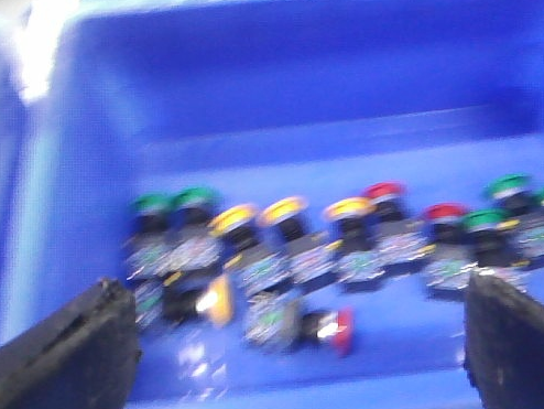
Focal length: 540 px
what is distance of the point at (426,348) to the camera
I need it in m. around 0.418 m
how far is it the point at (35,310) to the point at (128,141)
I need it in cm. around 24.6 cm
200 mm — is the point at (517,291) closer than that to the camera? yes
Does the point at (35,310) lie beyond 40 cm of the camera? no
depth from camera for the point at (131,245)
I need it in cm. around 45.3 cm
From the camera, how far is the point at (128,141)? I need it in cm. around 51.0 cm
